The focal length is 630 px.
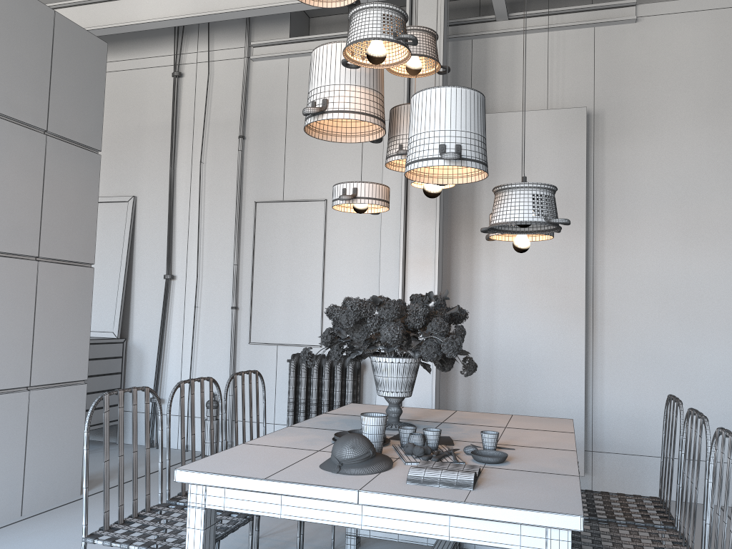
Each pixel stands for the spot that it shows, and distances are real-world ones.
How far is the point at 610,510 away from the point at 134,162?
5407 millimetres

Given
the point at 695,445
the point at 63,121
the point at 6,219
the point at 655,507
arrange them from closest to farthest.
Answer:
the point at 695,445, the point at 655,507, the point at 6,219, the point at 63,121

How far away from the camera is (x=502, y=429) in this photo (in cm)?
296

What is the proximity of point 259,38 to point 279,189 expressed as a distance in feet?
4.90

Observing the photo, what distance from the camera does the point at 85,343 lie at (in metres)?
4.45

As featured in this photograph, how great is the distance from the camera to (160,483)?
2.73 m

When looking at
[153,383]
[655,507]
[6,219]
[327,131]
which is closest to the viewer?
[655,507]

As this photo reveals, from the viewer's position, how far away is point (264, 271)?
5878mm

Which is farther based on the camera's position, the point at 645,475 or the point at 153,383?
the point at 153,383

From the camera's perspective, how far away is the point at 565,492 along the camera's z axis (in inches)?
73.9

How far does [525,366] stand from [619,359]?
2.39ft

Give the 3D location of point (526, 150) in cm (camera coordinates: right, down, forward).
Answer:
(129, -100, 509)

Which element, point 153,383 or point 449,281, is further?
point 153,383

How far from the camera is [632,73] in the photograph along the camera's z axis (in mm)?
5056

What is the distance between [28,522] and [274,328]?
252 cm

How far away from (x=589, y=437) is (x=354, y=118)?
10.9ft

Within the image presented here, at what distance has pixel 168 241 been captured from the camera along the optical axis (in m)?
6.16

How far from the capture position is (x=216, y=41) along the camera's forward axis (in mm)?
6229

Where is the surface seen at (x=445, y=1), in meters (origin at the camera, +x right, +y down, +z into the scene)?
(0.62, -2.11, 4.90)

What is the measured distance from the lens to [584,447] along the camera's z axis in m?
4.80

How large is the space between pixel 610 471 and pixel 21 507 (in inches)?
163

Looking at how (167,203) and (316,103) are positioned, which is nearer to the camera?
(316,103)

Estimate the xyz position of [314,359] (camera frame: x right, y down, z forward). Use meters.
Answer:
(-0.43, 0.71, 5.32)
